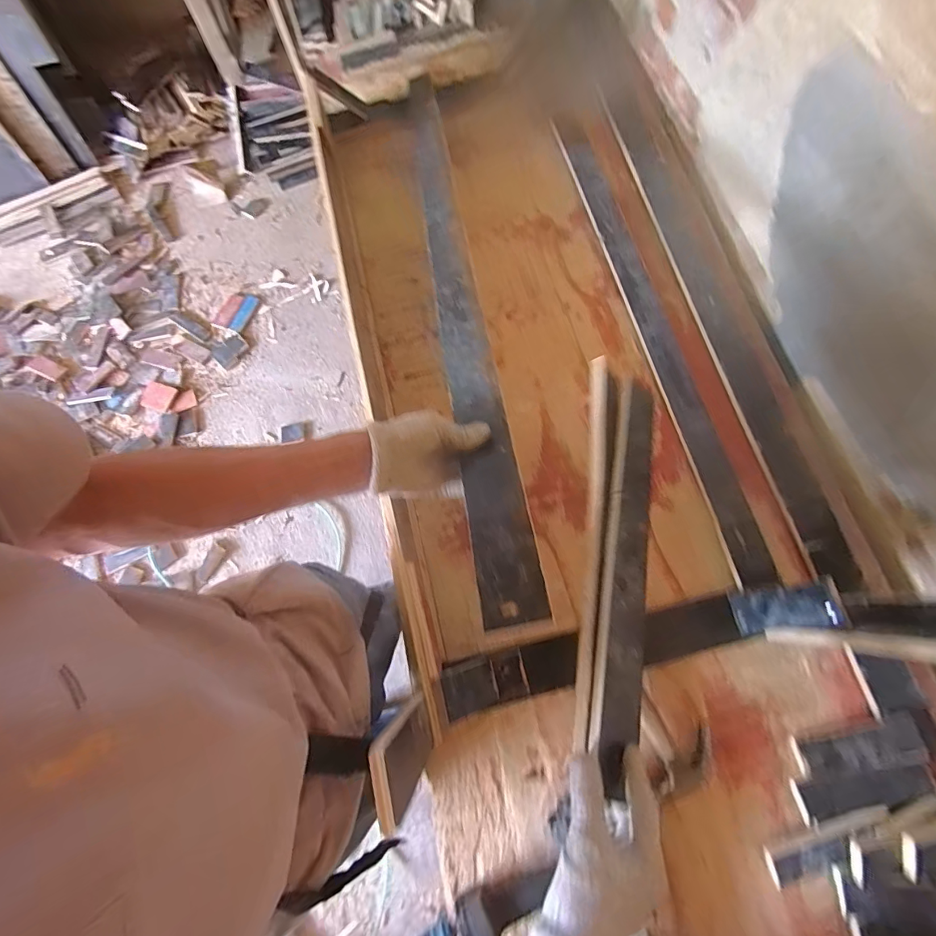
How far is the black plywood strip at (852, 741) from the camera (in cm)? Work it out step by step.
Edge pixels: (794, 755), (925, 738)
Physical size ≈ 19.0 cm
Size in the image = sqrt((925 - 794)^2 + (755 - 738)^2) = 132 px
Focal length ≈ 450 px
Distance from the camera = focal length * physical size / size in the image = 450 * 19.0 / 132 = 64.8 cm
